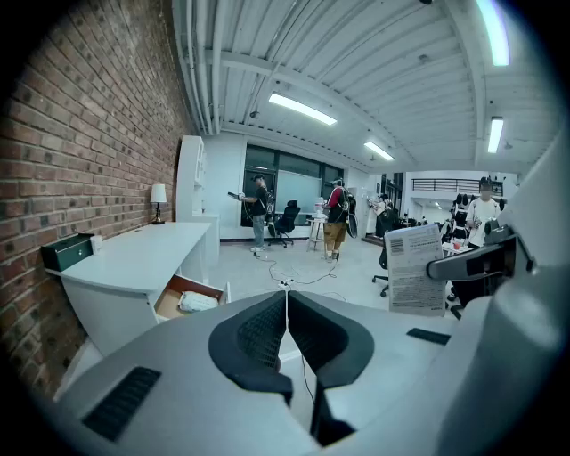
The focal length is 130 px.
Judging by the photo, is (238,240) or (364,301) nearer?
(364,301)

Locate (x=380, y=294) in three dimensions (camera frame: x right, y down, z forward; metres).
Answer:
(1.315, 0.972, 1.521)

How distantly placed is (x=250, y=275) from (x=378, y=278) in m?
2.094

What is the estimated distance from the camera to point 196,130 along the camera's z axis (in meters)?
2.265

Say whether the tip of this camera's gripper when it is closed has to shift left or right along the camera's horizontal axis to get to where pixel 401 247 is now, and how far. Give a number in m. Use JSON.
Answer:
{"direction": "right", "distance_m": 0.169}

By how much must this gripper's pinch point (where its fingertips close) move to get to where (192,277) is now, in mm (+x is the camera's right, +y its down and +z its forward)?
(-860, 434, 937)

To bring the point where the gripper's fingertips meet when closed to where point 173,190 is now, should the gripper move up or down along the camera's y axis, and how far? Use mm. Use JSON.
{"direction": "up", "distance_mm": 566}

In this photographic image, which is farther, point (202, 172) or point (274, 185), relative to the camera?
point (274, 185)

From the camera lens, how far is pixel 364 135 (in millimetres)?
2854

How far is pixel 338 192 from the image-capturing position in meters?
2.208

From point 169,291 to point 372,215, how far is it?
5.939 m

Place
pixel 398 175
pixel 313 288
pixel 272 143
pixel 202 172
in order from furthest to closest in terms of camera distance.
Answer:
pixel 398 175 → pixel 272 143 → pixel 202 172 → pixel 313 288

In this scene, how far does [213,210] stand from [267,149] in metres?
2.381

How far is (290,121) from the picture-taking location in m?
2.825

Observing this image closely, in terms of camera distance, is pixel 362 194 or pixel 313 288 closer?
pixel 313 288

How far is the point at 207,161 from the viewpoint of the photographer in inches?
109.16

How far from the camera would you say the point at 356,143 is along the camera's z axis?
3344mm

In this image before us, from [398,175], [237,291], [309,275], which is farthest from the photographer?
[398,175]

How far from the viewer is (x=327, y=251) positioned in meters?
2.665

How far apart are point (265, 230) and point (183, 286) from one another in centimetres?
294.7

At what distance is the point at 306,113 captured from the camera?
194.4cm

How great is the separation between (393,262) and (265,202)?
253.6 centimetres

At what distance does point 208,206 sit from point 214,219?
1293 millimetres

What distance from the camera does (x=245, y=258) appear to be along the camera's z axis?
7.774 ft

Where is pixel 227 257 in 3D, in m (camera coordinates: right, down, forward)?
(-1.056, 0.607, 2.294)

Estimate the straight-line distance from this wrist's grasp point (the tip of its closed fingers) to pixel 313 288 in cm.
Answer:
177.2

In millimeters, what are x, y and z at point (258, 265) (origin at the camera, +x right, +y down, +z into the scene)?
(-447, 684, 2142)
